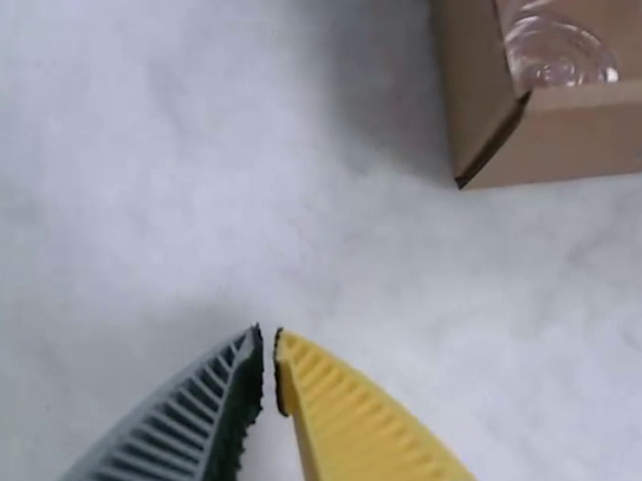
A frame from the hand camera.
### For this image, determine the depth of pixel [495, 297]. I need it in millimetres. No need to be exact. Just the number.
155

### Looking at this photo, what's the depth of pixel [587, 10]? I need it in millimetres. No need to be exact. Just the number.
167

### How far do you reckon pixel [587, 10] is from pixel [159, 337]? I need it in millimetres. No need to be exact. Just the number.
163

